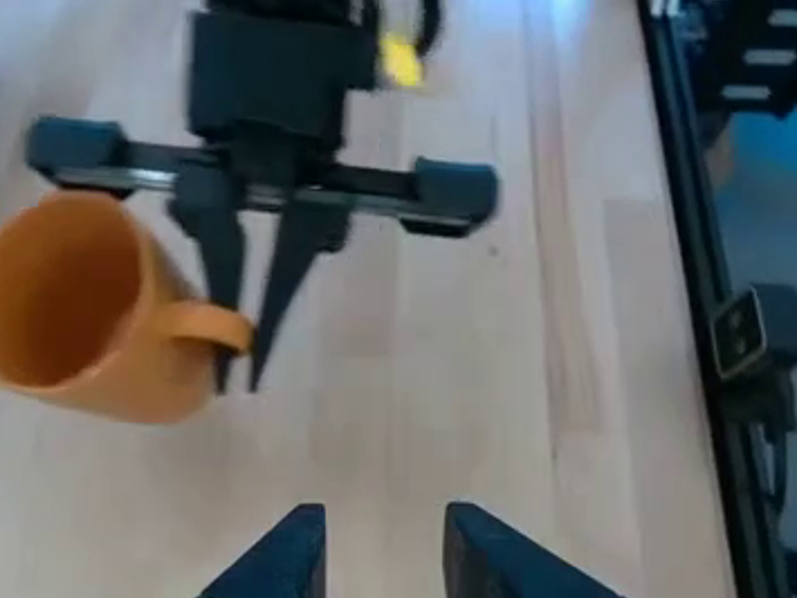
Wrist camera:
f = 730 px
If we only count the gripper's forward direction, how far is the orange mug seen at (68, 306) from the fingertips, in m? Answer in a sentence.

The remaining forward travel before the fingers are even with the orange mug seen at (68, 306) is 0.230 m.

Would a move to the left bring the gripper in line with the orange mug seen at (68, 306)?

Yes.

